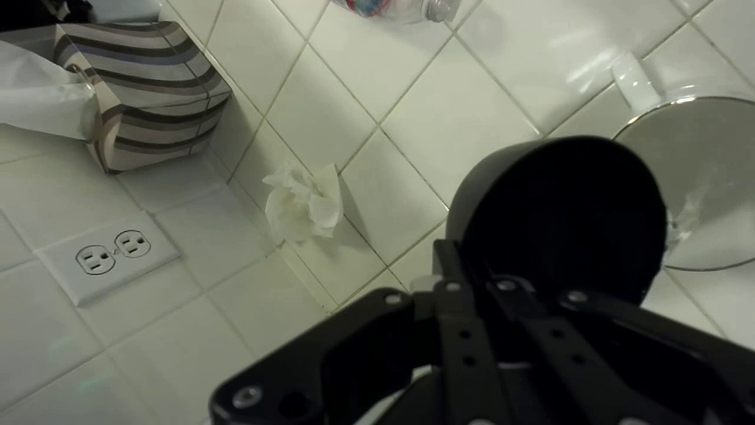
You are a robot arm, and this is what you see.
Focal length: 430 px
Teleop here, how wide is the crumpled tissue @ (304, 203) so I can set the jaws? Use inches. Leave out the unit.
3.3
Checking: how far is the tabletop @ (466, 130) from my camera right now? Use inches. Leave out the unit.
14.8
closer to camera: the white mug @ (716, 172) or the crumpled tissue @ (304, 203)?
white mug
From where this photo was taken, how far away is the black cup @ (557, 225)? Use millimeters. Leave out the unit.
206
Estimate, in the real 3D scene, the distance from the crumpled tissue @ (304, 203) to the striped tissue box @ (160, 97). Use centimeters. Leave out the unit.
18.3
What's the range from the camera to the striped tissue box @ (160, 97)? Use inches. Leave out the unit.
17.5
